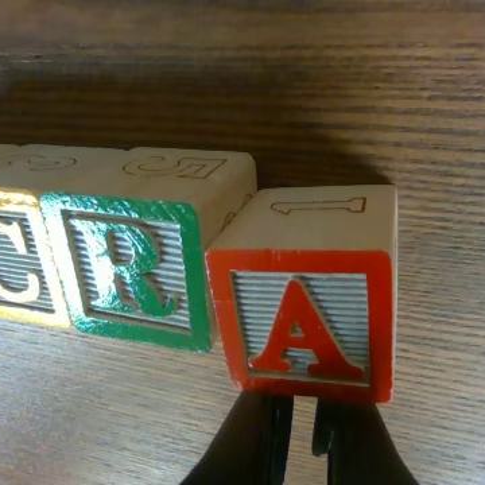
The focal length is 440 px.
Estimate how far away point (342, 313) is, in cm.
6.9
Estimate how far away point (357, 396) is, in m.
0.075
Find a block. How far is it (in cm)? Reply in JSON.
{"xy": [302, 255], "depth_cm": 6.7}
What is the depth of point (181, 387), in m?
0.133
